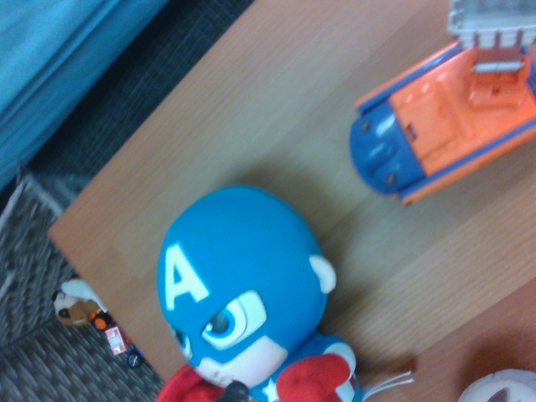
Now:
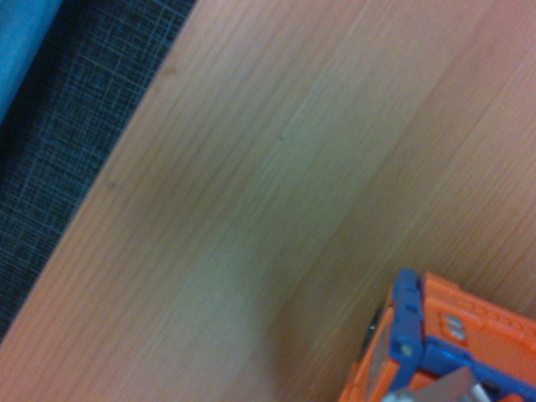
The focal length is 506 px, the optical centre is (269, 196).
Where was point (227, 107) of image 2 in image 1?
out of view
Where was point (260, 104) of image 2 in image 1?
out of view
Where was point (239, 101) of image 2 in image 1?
out of view
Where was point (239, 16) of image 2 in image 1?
out of view
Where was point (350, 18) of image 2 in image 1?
out of view
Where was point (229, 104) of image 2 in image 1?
out of view
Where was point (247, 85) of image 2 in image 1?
out of view
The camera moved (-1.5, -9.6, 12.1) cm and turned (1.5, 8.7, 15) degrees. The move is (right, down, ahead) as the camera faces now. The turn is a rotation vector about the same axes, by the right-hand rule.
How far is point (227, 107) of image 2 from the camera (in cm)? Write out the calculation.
Match in image 1: out of view, so can't triangulate
Estimated depth ≈ 26.1 cm
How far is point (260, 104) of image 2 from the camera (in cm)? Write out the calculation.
Match in image 1: out of view, so can't triangulate
Estimated depth ≈ 26.0 cm
